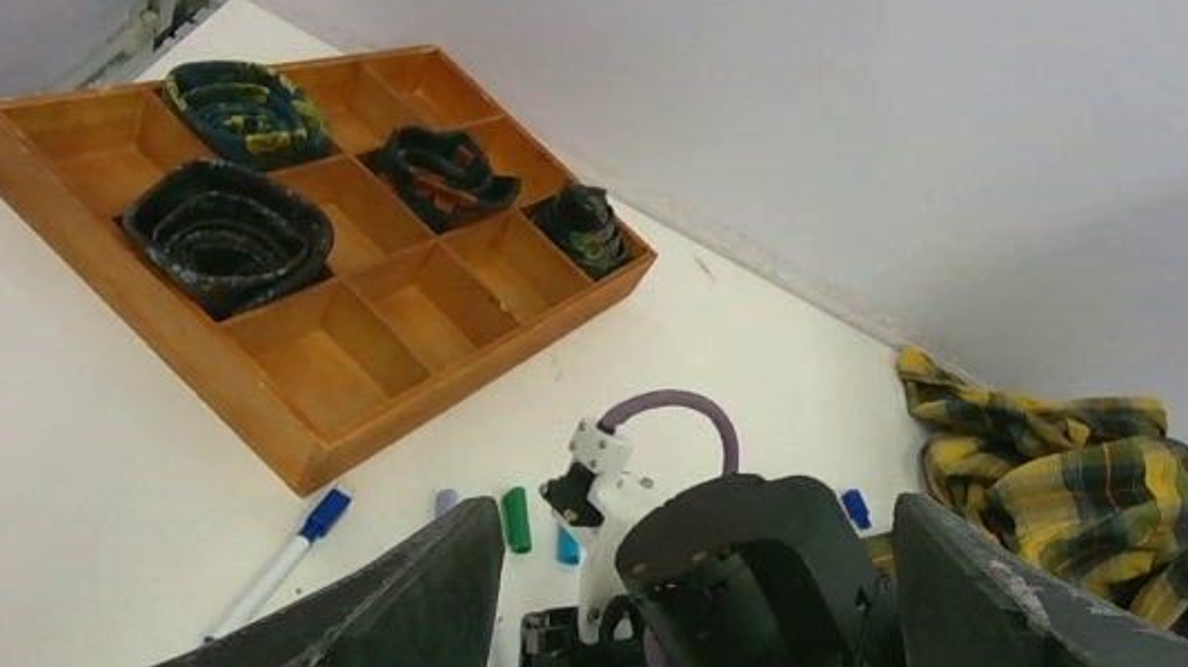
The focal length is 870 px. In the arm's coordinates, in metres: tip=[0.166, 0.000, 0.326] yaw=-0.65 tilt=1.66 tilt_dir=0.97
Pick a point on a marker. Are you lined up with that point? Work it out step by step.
Marker: pixel (334, 501)
Spot straight below the gripper: below the image
Gap right in the image ≈ -0.038 m
Gap up in the image ≈ 0.196 m
Image right, in the arm's axes = (cos(yaw), sin(yaw)) = (cos(-0.65), sin(-0.65)) = (0.796, -0.605)
Image up, in the arm's axes = (-sin(yaw), cos(yaw)) = (0.605, 0.796)
Move = gap right × image right + gap up × image up = -0.038 × (0.796, -0.605) + 0.196 × (0.605, 0.796) = (0.088, 0.179) m
New position = tip + move = (0.166, 0.000) + (0.088, 0.179) = (0.254, 0.179) m
Length of the move = √(0.088² + 0.179²) = 0.199 m
Lined up (within 0.02 m)? 0.199 ≥ 0.02, so no
